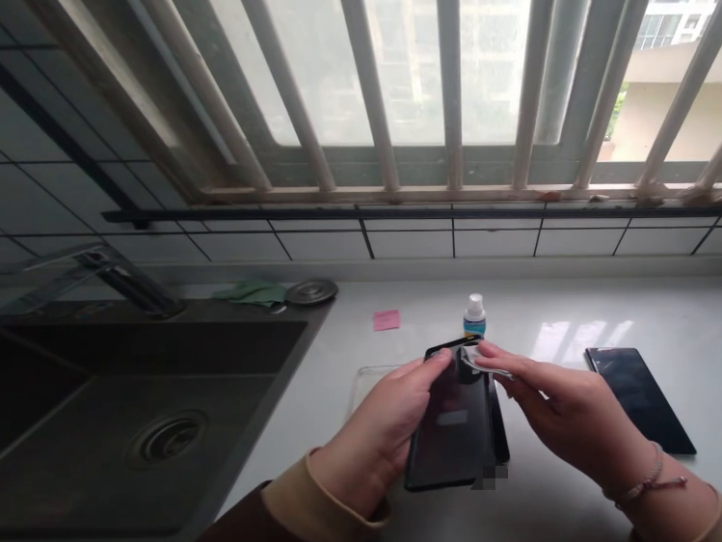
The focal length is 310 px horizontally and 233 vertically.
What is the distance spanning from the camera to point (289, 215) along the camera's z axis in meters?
0.562

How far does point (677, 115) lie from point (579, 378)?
470mm

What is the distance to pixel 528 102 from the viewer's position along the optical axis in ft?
1.147

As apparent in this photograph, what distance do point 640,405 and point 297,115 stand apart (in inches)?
25.15

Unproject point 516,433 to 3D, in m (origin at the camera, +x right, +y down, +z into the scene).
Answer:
(0.163, 0.236, 0.299)

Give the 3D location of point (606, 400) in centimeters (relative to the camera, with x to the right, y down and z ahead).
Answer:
(18.4, 13.5, 19.2)

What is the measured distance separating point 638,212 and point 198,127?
71.0cm

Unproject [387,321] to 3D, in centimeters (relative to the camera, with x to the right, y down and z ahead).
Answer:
(4.5, 10.9, 51.0)

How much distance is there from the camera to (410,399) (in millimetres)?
261

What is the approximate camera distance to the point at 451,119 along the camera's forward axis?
394mm

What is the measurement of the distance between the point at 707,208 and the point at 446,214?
16.96 inches

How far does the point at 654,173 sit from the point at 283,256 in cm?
65.1

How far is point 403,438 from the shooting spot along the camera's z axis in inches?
9.93

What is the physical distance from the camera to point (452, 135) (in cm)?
40.8

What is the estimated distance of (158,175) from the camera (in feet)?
1.839

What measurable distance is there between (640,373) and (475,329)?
8.90 inches

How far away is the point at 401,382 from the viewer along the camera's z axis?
0.281 metres

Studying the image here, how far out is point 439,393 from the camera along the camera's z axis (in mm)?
291
